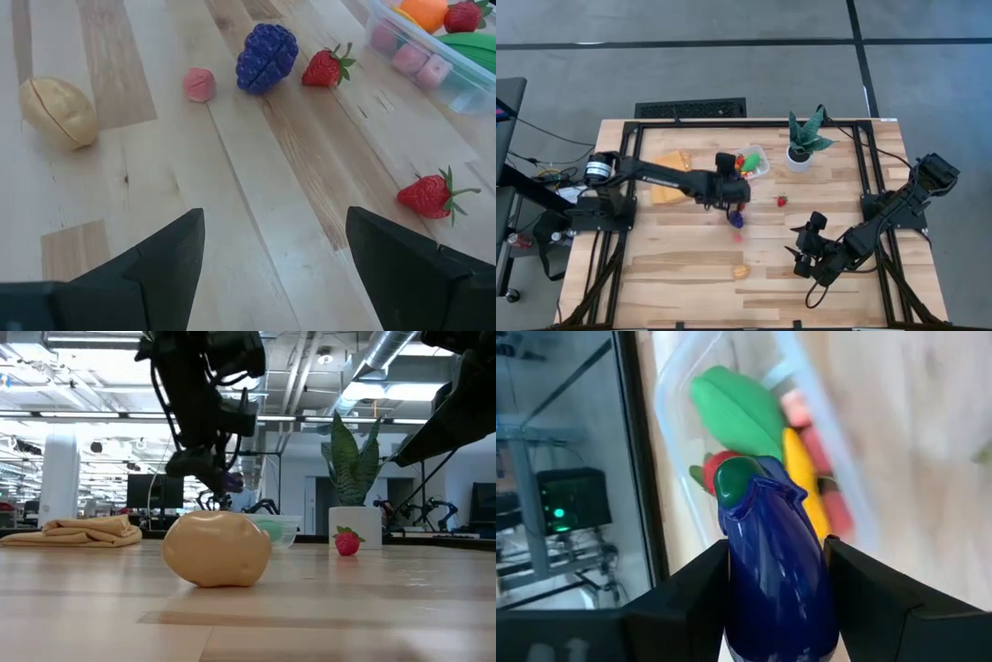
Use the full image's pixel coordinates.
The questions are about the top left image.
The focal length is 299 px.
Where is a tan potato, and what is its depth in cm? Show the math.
Position in the image: (58, 111)
Opposite edges: (38, 130), (81, 91)
Size in pixels = sqrt((81 - 38)^2 + (130 - 91)^2) = 58 px
True size: about 3.8 cm
Depth = focal length * true size / size in pixels = 299 * 3.8 / 58 = 19.6 cm
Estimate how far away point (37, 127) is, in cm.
20.1
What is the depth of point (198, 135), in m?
0.243
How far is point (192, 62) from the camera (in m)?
0.289
